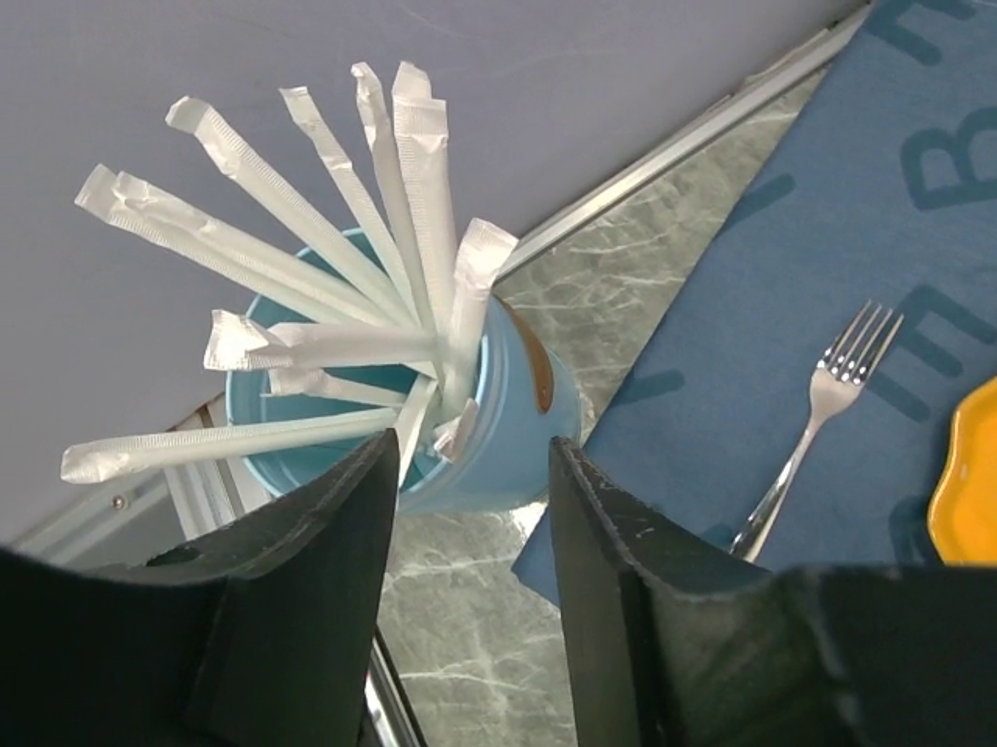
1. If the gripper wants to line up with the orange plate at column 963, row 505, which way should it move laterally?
right
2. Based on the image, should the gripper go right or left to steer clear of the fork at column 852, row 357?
left
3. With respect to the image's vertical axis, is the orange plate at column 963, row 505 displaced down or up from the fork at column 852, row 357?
down
